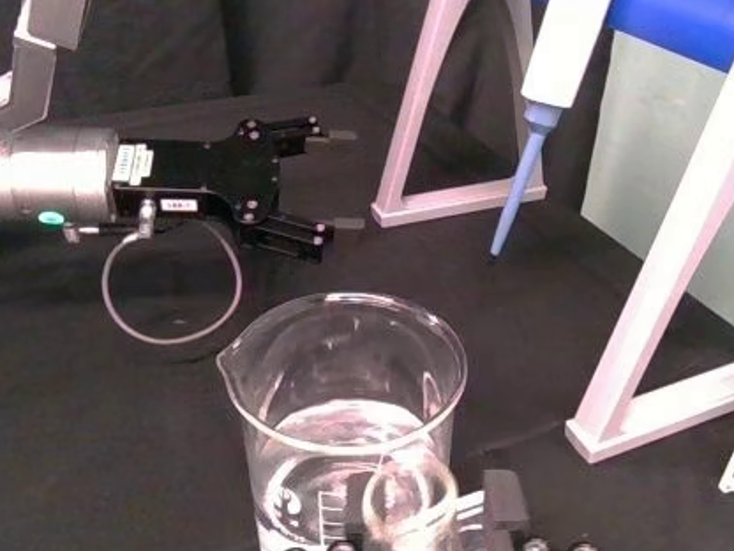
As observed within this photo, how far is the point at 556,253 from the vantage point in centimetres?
56.5

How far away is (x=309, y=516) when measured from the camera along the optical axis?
0.26 m

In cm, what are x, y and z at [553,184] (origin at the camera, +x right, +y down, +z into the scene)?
(26.0, -12.7, 96.6)

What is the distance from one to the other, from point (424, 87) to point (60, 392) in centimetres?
34.0

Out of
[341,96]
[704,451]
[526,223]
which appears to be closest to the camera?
[704,451]

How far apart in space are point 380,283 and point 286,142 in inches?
5.20

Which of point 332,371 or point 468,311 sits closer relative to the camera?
point 332,371

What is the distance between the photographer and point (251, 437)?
0.846ft

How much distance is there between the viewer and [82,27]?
0.32 metres

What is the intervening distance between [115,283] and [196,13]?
15.35 inches

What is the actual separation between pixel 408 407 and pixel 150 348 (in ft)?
0.69

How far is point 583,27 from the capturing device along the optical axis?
362 millimetres

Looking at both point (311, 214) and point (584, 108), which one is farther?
point (584, 108)

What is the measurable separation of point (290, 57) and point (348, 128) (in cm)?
15.2

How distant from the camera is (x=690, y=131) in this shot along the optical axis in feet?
2.70

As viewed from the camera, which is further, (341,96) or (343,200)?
(341,96)

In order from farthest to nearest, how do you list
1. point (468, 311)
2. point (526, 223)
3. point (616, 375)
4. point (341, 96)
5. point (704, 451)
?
point (341, 96) > point (526, 223) > point (468, 311) > point (704, 451) > point (616, 375)

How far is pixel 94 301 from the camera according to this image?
50.1cm

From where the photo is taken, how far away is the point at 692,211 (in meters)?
0.32

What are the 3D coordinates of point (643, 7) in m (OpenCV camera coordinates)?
(0.140, -0.135, 0.348)

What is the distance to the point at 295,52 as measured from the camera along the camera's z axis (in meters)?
0.85

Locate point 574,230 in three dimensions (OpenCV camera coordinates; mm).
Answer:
(178, -39, 594)

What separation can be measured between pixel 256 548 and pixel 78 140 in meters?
0.25
